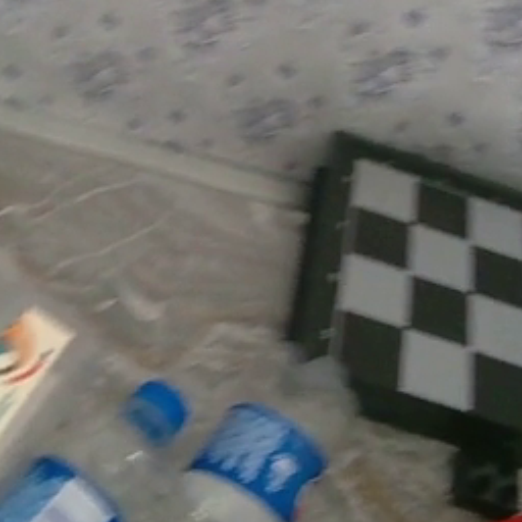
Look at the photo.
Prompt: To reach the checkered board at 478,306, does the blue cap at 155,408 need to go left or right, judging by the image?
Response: right

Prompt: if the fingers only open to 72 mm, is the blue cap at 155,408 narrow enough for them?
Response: yes

